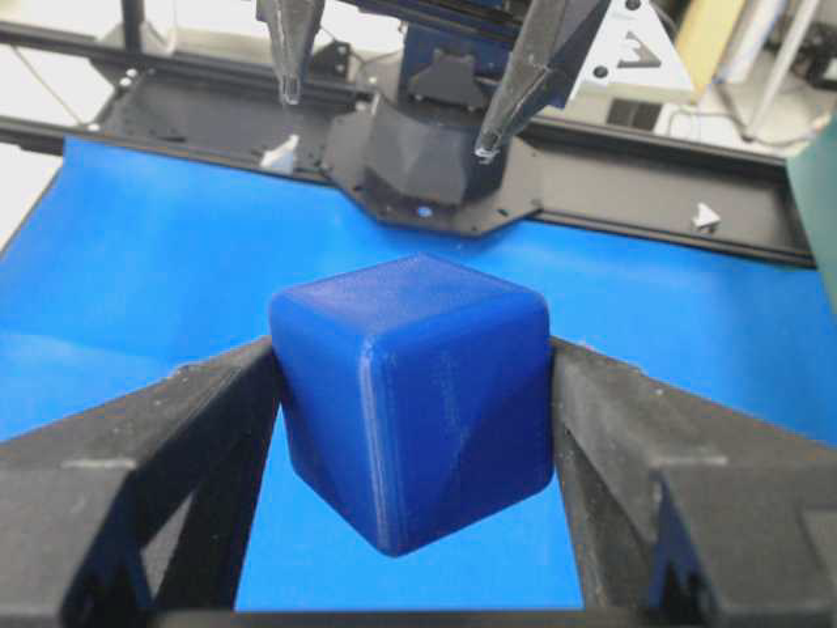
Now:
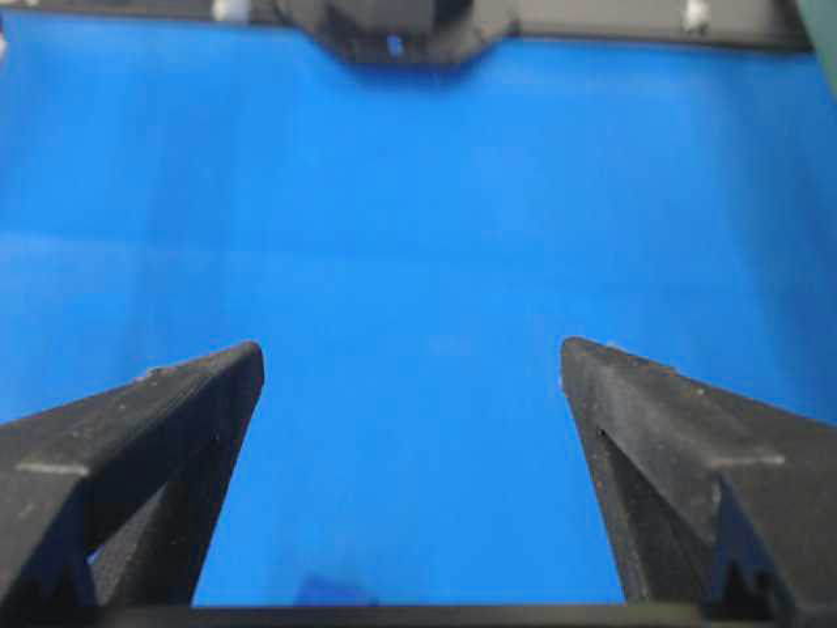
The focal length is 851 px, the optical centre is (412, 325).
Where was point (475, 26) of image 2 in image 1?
[500, 206]
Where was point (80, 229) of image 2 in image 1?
[102, 343]
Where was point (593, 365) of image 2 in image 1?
on the gripper
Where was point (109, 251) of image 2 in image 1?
[126, 368]
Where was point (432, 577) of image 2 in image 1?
out of view
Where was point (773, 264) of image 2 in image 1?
hidden
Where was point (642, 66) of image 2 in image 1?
[653, 259]
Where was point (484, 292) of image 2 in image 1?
hidden
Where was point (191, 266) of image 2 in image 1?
hidden
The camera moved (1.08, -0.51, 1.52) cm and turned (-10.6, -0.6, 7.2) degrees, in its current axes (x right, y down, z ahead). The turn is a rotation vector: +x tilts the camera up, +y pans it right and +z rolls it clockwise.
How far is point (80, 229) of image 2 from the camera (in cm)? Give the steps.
Match in image 1: (102, 343)
Lens distortion: small
Corrected for the turn = (102, 343) rotated by (10.6, 0.6, -7.2) degrees = (104, 224)
Parallax in x = 104 − 80 = 24 px
Pixels from centre = 104 − 412 = -308 px
Depth = (focal length × move right − pixels from centre × move ahead) / parallax = (851 × 1.08 − (-308) × 1.52) / 24 = (919.08 − (-468.16)) / 24 = 1387.24 / 24 = 57.8 cm
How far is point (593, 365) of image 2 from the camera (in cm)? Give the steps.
Match in image 1: it moves with the camera, so can't triangulate
Estimated depth ≈ 13.3 cm
